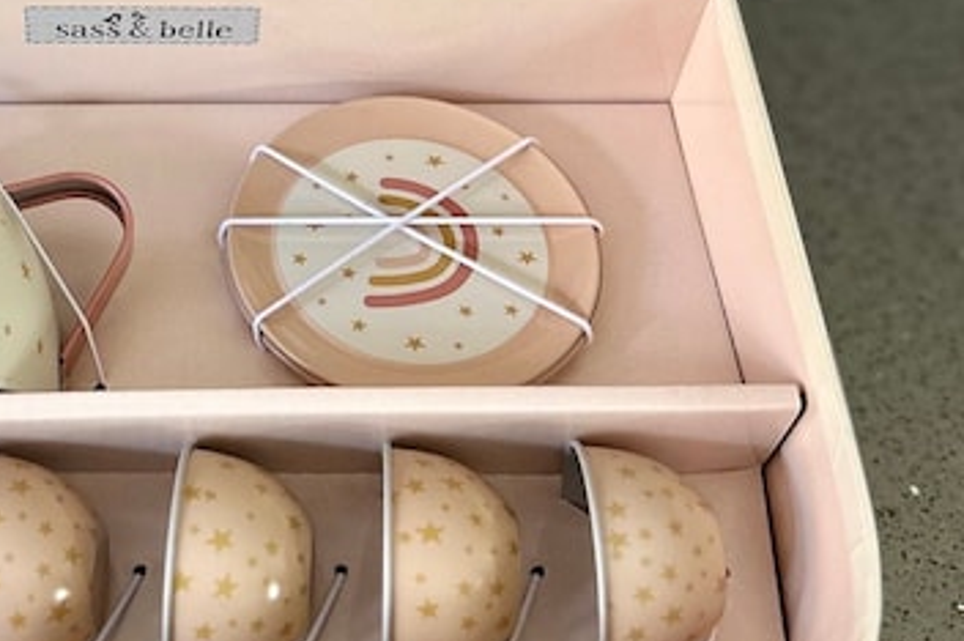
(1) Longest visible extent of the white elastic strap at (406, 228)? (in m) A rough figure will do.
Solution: 0.08
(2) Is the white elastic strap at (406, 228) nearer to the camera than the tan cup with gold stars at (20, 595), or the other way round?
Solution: tan cup with gold stars
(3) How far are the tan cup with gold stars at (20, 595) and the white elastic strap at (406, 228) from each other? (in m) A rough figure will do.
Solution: 0.14
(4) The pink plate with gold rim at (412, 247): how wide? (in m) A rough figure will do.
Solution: 0.08
